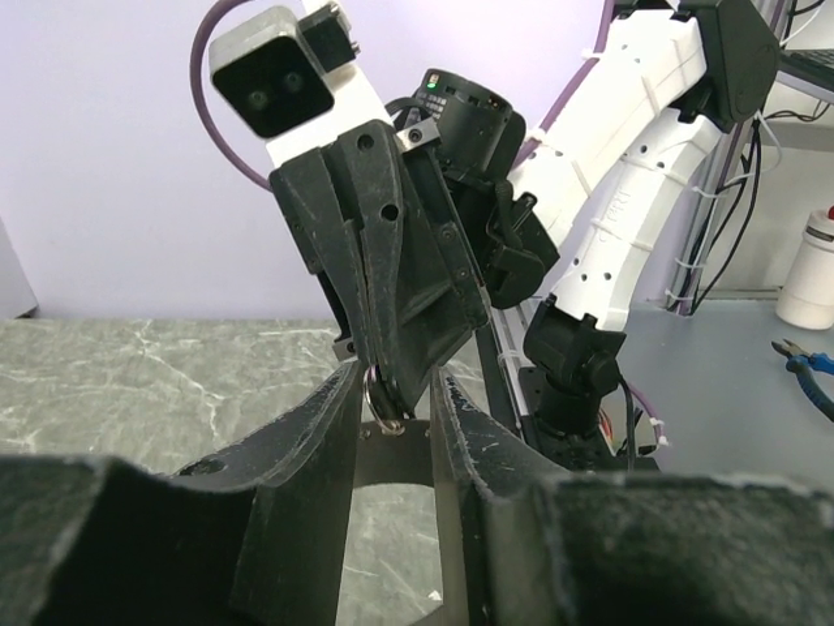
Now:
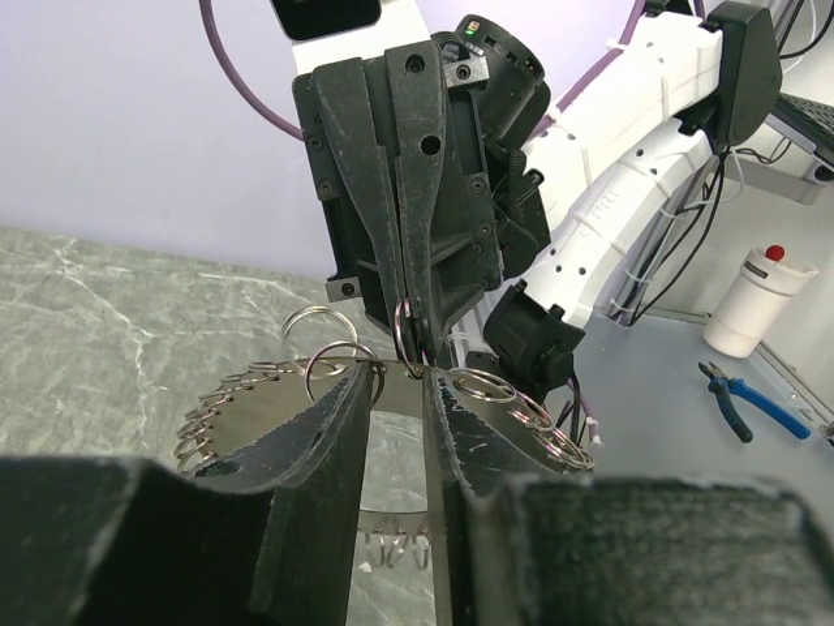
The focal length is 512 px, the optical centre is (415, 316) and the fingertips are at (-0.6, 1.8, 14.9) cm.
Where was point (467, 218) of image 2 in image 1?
[443, 266]
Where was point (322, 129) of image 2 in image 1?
[298, 216]
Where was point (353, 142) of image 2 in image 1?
[323, 223]
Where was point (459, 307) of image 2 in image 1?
[444, 351]
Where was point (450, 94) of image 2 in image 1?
[406, 158]
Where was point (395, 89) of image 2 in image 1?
[352, 168]
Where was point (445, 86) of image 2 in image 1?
[396, 155]
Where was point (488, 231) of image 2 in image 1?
[466, 273]
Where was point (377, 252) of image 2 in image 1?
[351, 322]
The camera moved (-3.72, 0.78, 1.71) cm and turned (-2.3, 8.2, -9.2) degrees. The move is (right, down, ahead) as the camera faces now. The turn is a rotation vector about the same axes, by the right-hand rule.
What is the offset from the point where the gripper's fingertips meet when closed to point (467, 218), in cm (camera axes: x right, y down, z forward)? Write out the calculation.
In image 1: (443, 266)
Lens distortion: small
Corrected for the turn = (443, 266) rotated by (2.3, -8.2, 9.2) degrees = (379, 244)
Disparity in x = 379 - 467 = -88 px
Pixels from centre = 379 - 415 = -36 px
Depth = (focal length * move right - pixels from centre * move ahead) / disparity = (512 * (-3.72) - (-36) * 1.71) / (-88) = (-1904.64 - (-61.56)) / (-88) = -1843.08 / (-88) = 20.9 cm
Right of the camera = (x - centre x) * depth / focal length = (467 - 415) * 20.9 / 512 = 2.1 cm
Down from the camera = (y - centre y) * depth / focal length = (218 - 316) * 20.9 / 512 = -4.0 cm
From the fingertips = (right, down, depth) - fingertips = (2.1, -4.0, 20.9) - (-0.6, 1.8, 14.9) = (2.7, -5.8, 6.0) cm
Between the fingers? no
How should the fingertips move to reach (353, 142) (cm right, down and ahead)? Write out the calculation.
In image 1: (323, 223)
Lens distortion: small
Corrected for the turn = (323, 223) rotated by (2.3, -8.2, 9.2) degrees = (263, 178)
Disparity in x = 263 - 353 = -90 px
Pixels from centre = 263 - 415 = -152 px
Depth = (focal length * move right - pixels from centre * move ahead) / disparity = (512 * (-3.72) - (-152) * 1.71) / (-90) = (-1904.64 - (-259.92)) / (-90) = -1644.72 / (-90) = 18.3 cm
Right of the camera = (x - centre x) * depth / focal length = (353 - 415) * 18.3 / 512 = -2.2 cm
Down from the camera = (y - centre y) * depth / focal length = (142 - 316) * 18.3 / 512 = -6.2 cm
From the fingertips = (right, down, depth) - fingertips = (-2.2, -6.2, 18.3) - (-0.6, 1.8, 14.9) = (-1.6, -8.0, 3.4) cm
Between the fingers? no
